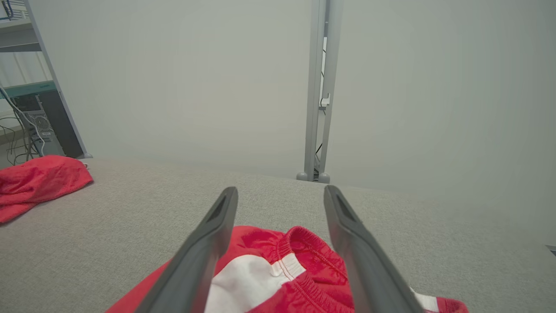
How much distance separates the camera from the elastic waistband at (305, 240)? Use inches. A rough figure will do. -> Roughly 9in
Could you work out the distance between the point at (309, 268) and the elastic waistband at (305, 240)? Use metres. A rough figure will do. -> Roughly 0.03m
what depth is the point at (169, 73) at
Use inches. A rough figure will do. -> Roughly 26in
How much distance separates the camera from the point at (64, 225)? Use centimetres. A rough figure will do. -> Roughly 30cm
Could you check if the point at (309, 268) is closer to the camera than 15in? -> Yes
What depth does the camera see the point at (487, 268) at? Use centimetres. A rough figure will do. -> Roughly 24cm
